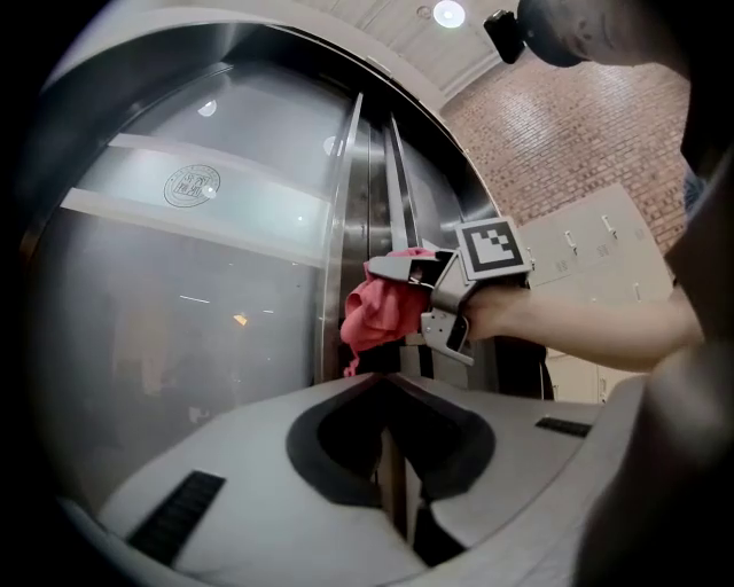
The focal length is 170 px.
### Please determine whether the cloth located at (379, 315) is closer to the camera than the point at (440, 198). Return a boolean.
True

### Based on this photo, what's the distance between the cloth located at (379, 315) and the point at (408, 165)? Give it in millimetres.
Looks like 1003 mm.

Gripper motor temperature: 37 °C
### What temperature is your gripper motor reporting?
My gripper motor is reporting 37 °C.

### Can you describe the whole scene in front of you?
I'm seeing an indoor space through a fisheye lens, with a person's arm reaching in from the right with a gripping device that holds a piece of pinkish-red fabric near metal-framed glass doors. A round logo shows on the glass at the left, and pale cabinets with handles stand in front of a wall on the right. Dark-and-light gripper jaws fill the bottom of the view.

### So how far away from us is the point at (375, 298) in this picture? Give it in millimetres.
The point at (375, 298) sits about 221 mm away.

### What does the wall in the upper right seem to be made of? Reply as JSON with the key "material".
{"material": "brick"}

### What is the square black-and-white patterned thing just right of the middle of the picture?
A fiducial marker

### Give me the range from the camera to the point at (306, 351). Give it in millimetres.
Around 297 mm.

